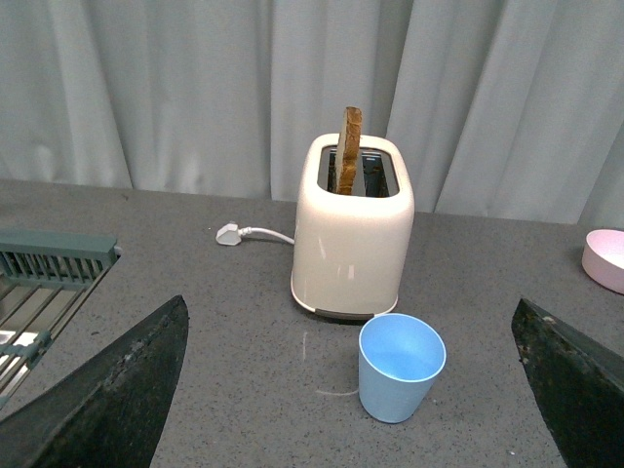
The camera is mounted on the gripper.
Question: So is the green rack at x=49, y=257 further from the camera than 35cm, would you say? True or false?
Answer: True

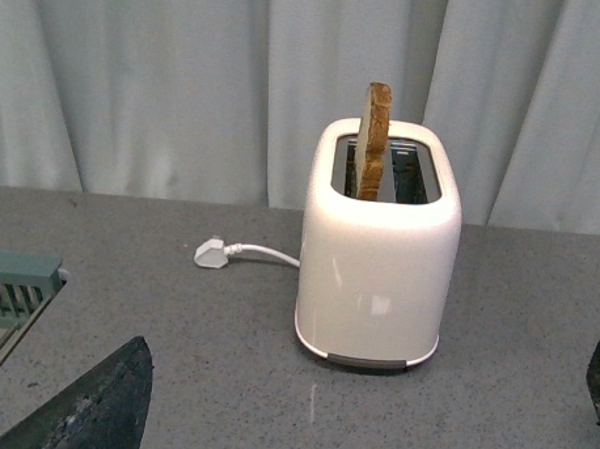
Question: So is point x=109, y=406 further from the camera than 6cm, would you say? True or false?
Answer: True

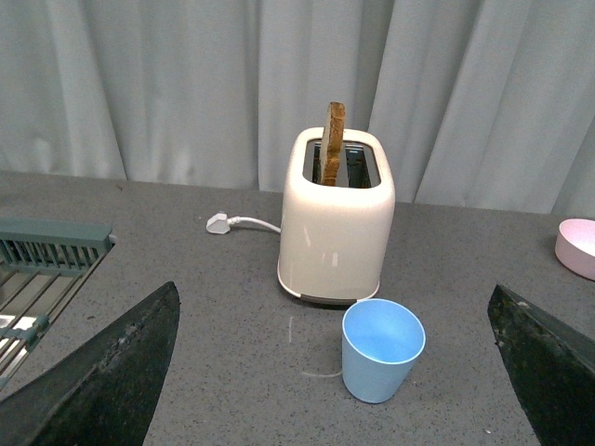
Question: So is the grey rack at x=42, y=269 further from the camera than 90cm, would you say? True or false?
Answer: False

